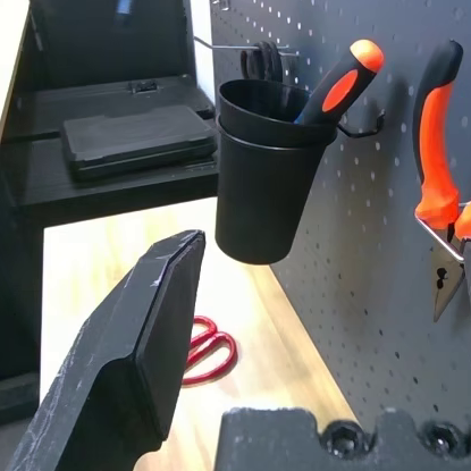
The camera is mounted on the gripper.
> depth from camera for the pliers
Measure in cm.
22.7 centimeters
> To grasp the orange-and-black screwdriver @ (345, 82), what opening width is needed, in cm?
2.3 centimeters
> Can you estimate how long the orange-and-black screwdriver @ (345, 82) is, in cm?
6.1 centimeters
